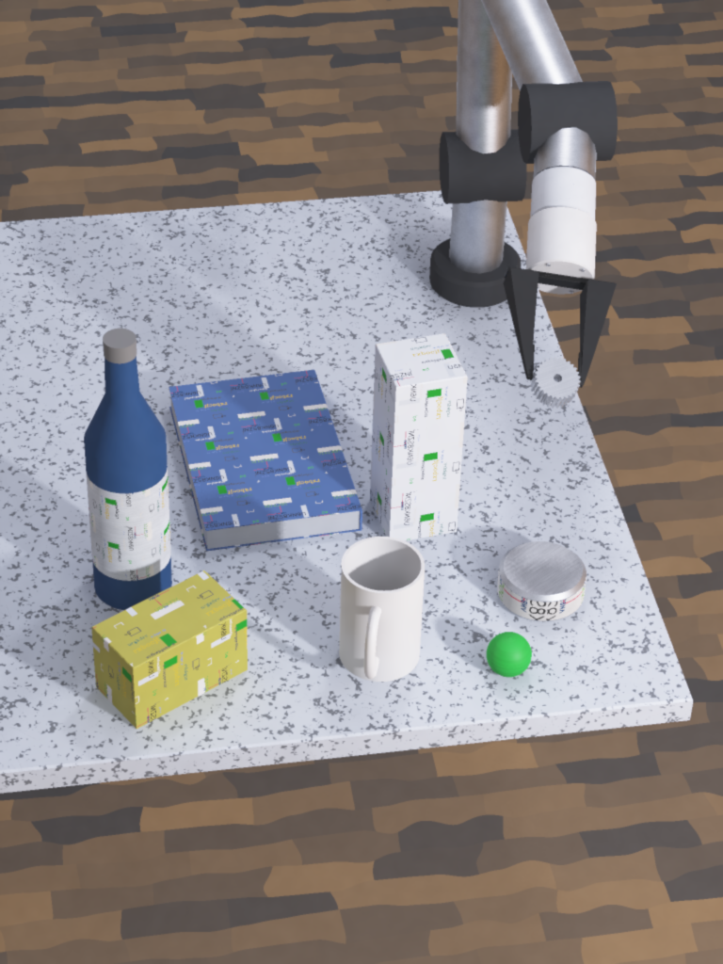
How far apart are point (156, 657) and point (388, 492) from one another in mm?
329

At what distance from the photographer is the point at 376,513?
91.31 inches

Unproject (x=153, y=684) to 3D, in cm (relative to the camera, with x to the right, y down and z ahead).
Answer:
(-18.8, 18.4, 206.6)

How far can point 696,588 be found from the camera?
3.38 m

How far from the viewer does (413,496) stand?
2252 millimetres

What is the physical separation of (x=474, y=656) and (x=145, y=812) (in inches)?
38.53

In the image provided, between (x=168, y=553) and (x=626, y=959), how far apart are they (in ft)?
3.27

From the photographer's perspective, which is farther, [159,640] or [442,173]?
[442,173]

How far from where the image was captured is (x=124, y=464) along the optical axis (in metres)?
2.08

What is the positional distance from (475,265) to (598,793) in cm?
84.6

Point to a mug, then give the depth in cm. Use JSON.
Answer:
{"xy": [380, 608], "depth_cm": 207.8}

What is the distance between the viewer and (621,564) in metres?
2.27

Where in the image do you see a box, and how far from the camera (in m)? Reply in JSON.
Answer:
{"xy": [417, 437], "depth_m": 2.202}

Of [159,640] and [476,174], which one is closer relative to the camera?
[159,640]

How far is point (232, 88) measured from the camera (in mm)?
4412

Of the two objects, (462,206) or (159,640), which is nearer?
(159,640)

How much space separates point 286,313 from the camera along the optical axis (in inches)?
101.27

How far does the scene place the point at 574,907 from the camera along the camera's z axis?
291.8 cm

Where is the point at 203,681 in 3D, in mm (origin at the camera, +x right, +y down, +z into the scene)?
(-146, 184, 2111)
